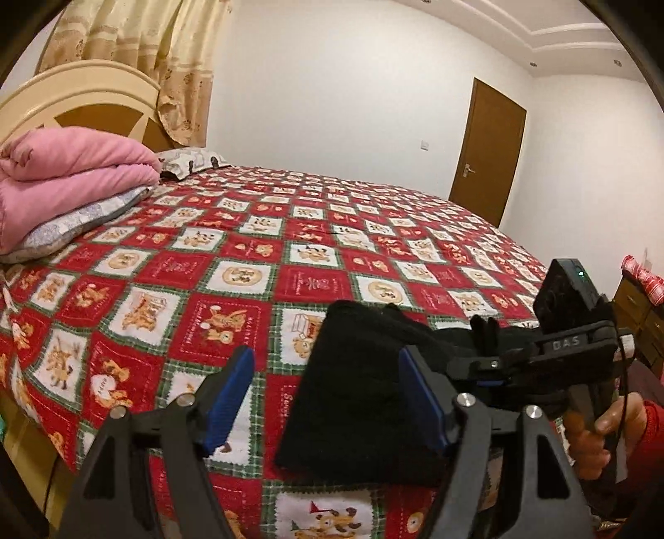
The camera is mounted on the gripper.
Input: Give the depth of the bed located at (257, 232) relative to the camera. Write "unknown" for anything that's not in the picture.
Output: About 17.9 inches.
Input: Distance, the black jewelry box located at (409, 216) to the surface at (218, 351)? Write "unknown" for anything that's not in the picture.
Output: unknown
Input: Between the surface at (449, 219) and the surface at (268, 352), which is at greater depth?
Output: The surface at (449, 219).
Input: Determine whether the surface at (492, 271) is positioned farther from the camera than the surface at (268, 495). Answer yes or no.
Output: Yes.
